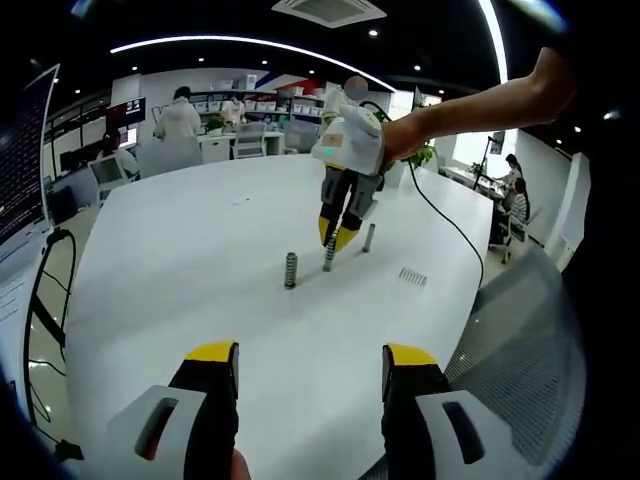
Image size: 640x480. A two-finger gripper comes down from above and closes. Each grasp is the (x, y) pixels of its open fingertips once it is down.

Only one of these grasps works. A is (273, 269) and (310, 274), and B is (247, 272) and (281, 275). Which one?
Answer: A

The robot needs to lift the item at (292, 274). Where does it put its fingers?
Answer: [[274, 270], [308, 274]]

